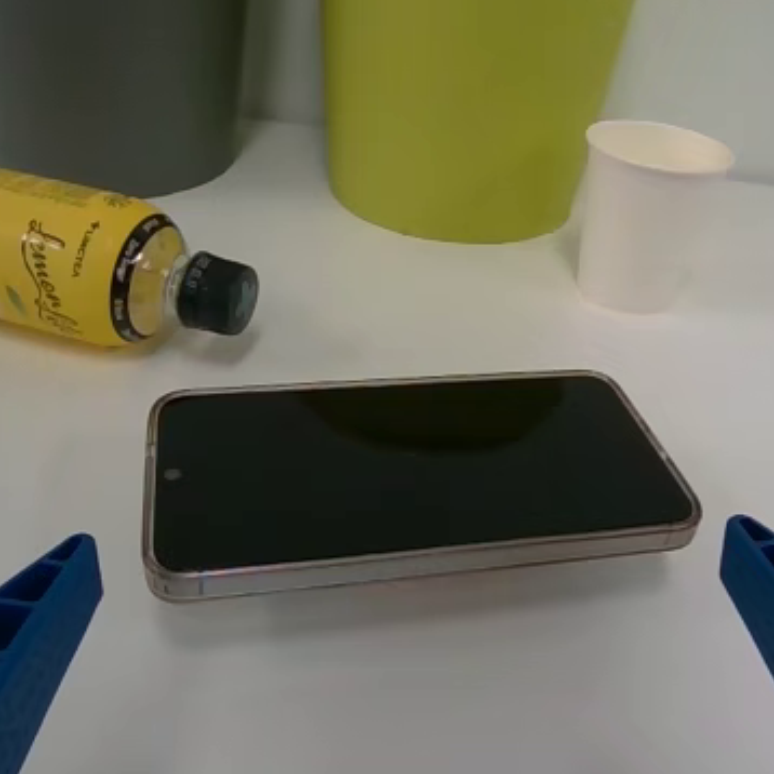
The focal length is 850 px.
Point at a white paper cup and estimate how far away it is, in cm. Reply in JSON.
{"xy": [647, 204], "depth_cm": 39.5}
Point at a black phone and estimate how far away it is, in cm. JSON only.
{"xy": [221, 491], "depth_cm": 24.3}
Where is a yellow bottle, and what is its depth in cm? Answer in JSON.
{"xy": [48, 256], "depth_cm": 33.0}
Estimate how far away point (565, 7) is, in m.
0.417
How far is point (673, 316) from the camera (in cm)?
43.7
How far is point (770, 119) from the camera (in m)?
0.604
